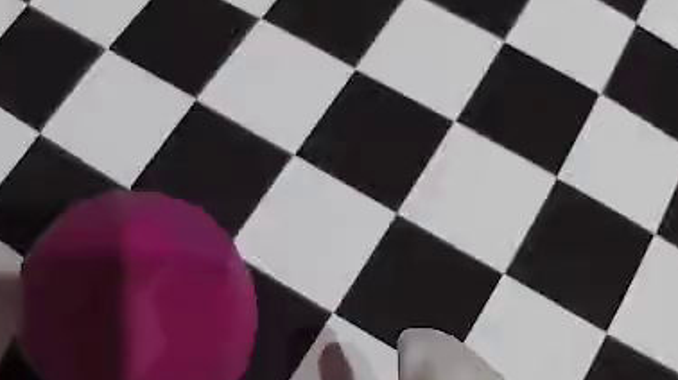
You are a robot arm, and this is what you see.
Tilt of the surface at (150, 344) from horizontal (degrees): 29°
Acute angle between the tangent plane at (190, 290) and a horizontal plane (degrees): 33°
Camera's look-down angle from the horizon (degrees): 65°
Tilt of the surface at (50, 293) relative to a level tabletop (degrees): 33°
